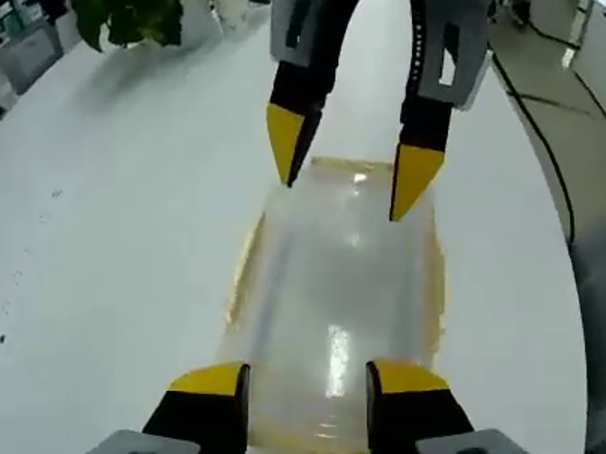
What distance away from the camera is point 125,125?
409 millimetres

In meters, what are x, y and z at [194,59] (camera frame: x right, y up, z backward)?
(-0.198, 0.295, -0.490)

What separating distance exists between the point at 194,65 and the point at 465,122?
43.6 cm

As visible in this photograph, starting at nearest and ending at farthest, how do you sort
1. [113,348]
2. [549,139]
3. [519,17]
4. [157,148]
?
1. [113,348]
2. [157,148]
3. [549,139]
4. [519,17]

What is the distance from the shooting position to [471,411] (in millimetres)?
175

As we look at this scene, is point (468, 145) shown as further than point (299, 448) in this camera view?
Yes

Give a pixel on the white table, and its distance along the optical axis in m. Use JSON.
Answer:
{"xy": [75, 272], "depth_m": 0.279}

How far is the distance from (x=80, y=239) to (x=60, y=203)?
0.097 m

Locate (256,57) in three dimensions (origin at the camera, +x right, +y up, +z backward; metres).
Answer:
(-0.078, 0.268, -0.455)

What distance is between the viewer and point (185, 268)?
26.6cm

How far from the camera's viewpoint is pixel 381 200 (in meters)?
0.279

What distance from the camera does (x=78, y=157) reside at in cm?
39.1

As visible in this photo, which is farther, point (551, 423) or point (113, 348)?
point (113, 348)

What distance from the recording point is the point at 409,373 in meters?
0.094

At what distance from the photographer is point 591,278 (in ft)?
0.685

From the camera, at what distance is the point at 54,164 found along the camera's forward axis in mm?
398

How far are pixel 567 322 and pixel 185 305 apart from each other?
0.323m

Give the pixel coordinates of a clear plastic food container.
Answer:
[333,301]

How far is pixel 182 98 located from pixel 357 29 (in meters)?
0.322
